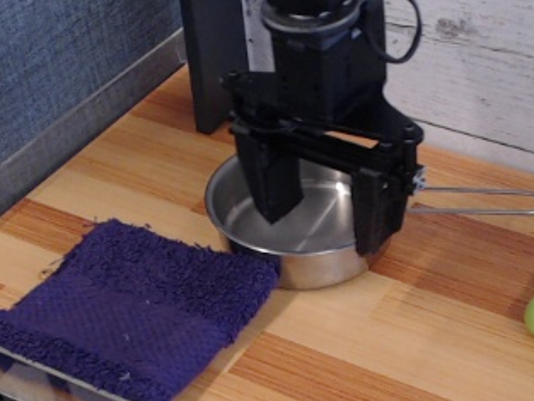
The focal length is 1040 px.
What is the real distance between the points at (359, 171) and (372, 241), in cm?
3.6
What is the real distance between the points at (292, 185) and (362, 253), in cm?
5.7
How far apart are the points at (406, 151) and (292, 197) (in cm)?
9.2
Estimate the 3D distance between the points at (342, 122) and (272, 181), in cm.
6.3
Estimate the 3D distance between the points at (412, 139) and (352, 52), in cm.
4.4
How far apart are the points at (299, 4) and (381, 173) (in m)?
0.07
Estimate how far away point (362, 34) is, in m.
0.43
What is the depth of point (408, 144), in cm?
42.5
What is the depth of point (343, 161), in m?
0.45
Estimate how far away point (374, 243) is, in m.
0.46
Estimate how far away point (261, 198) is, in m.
0.49
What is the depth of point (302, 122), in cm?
43.9
